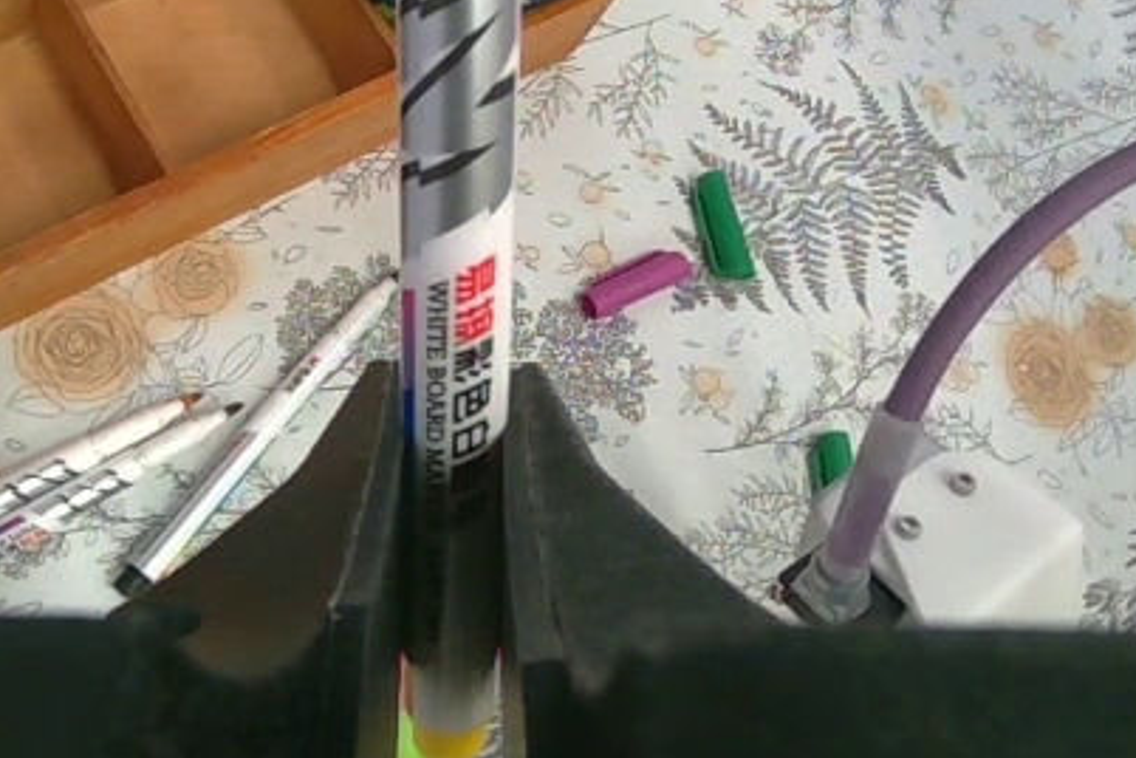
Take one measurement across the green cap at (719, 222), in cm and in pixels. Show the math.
True size ≈ 4.1 cm
Edges: (706, 174), (735, 280)
Size in the image = √((735 − 706)² + (280 − 174)²) = 110 px
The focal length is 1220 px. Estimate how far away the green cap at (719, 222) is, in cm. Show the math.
Depth = focal length × true size ÷ size in the image = 1220 × 4.1 ÷ 110 = 45.5 cm
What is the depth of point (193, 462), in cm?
37.2
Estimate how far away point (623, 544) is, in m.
0.089
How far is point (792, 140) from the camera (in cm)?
48.8
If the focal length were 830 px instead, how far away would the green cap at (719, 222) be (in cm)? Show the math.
Depth = focal length × true size ÷ size in the image = 830 × 4.1 ÷ 110 = 30.9 cm
